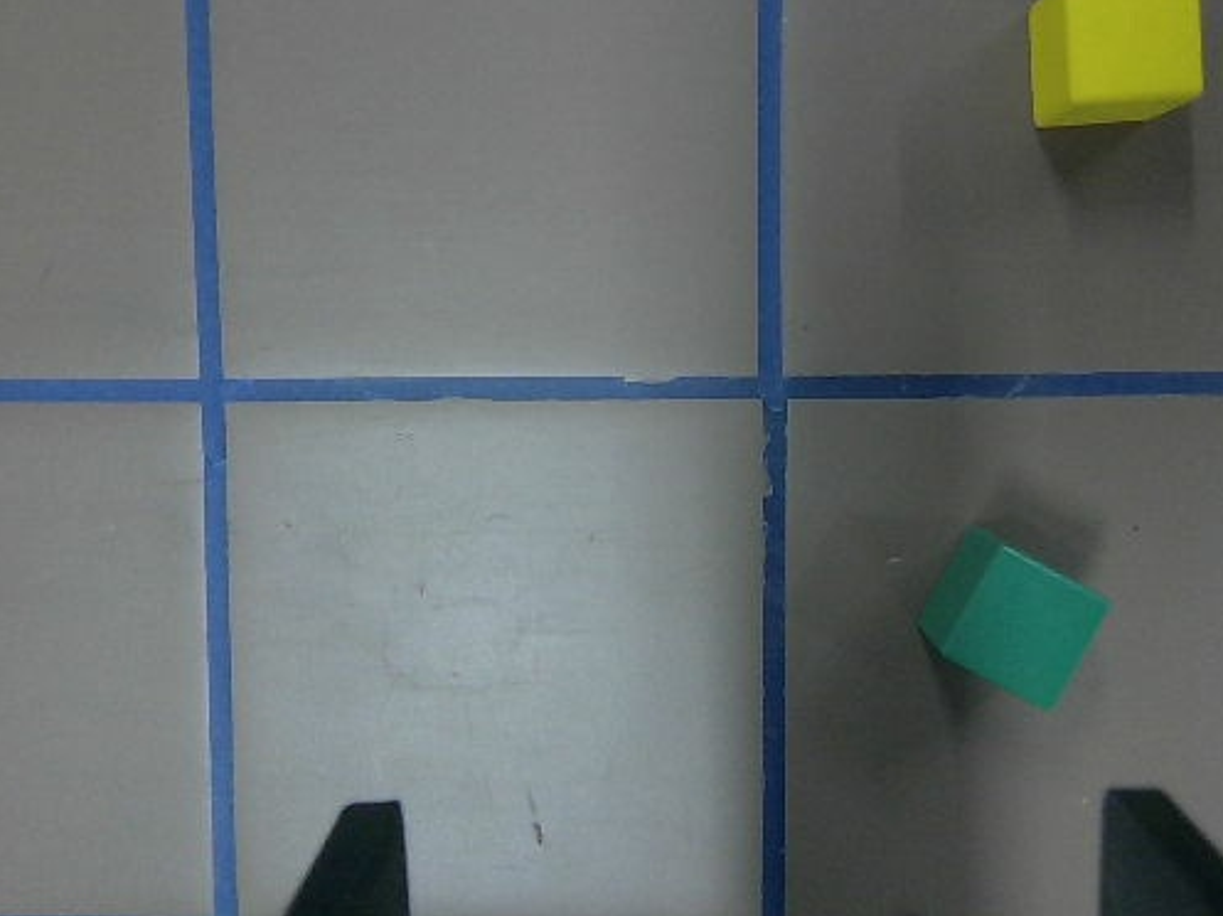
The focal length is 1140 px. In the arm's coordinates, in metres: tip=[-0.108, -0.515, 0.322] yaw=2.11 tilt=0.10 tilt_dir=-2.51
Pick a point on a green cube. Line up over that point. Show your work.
Green cube: at (1007, 616)
Going straight down, the gripper lands at: (700, 532)
Offset right in the image ≈ 0.114 m
Offset up in the image ≈ -0.029 m
Image right, in the arm's axes = (cos(yaw), sin(yaw)) = (cos(2.11), sin(2.11)) = (-0.513, 0.858)
Image up, in the arm's axes = (-sin(yaw), cos(yaw)) = (-0.858, -0.513)
Move = offset right × image right + offset up × image up = 0.114 × (-0.513, 0.858) + (-0.029) × (-0.858, -0.513) = (-0.034, 0.113) m
Goal = tip + move = (-0.108, -0.515) + (-0.034, 0.113) = (-0.142, -0.402) m
Length of the move = √((-0.034)² + 0.113²) = 0.118 m
Lined up before moving (within 0.02 m)? 0.118 ≥ 0.02, so no
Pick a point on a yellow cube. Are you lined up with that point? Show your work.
Yellow cube: at (1118, 30)
Going straight down, the gripper lands at: (700, 532)
Offset right in the image ≈ 0.158 m
Offset up in the image ≈ 0.190 m
Image right, in the arm's axes = (cos(yaw), sin(yaw)) = (cos(2.11), sin(2.11)) = (-0.513, 0.858)
Image up, in the arm's axes = (-sin(yaw), cos(yaw)) = (-0.858, -0.513)
Move = offset right × image right + offset up × image up = 0.158 × (-0.513, 0.858) + 0.190 × (-0.858, -0.513) = (-0.244, 0.038) m
Goal = tip + move = (-0.108, -0.515) + (-0.244, 0.038) = (-0.352, -0.477) m
Length of the move = √((-0.244)² + 0.038²) = 0.247 m
Lined up (within 0.02 m)? 0.247 ≥ 0.02, so no
